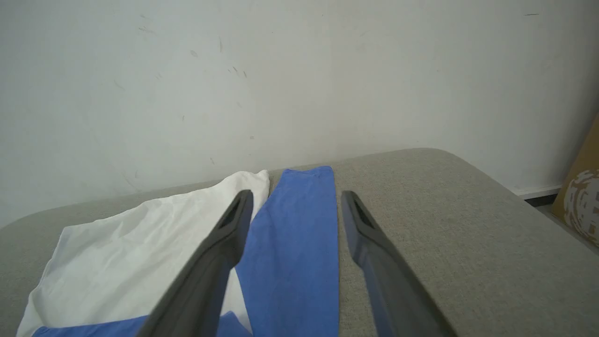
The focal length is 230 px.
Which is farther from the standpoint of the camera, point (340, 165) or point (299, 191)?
point (340, 165)

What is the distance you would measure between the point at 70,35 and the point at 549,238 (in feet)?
2.879

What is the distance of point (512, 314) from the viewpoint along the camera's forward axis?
193 millimetres

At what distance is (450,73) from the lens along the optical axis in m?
0.534

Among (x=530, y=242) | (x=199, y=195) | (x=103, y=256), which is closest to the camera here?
(x=530, y=242)

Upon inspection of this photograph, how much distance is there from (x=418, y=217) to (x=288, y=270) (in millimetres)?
185

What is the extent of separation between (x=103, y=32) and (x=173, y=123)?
225mm

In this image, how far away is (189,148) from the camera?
0.609 m

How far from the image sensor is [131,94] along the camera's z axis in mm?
533

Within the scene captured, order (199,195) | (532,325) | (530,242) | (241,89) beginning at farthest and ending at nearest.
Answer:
(241,89) → (199,195) → (530,242) → (532,325)

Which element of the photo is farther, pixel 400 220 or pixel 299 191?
pixel 299 191

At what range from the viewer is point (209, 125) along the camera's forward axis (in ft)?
1.897

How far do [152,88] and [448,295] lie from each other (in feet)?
2.126

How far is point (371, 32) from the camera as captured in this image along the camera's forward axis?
48.5 cm

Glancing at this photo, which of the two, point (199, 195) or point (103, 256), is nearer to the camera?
point (103, 256)

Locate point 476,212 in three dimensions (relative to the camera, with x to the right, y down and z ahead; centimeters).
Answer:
(23.7, 5.9, 30.2)

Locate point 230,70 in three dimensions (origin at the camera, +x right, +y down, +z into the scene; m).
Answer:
(-0.152, -0.218, 0.513)

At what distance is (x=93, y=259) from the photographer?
1.025 ft

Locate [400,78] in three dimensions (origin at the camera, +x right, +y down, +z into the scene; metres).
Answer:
(0.240, -0.210, 0.536)

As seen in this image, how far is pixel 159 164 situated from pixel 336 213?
1.763 ft

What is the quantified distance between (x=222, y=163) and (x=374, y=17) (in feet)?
1.641

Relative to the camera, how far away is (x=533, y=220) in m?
0.279

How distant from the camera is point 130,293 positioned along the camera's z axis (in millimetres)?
260
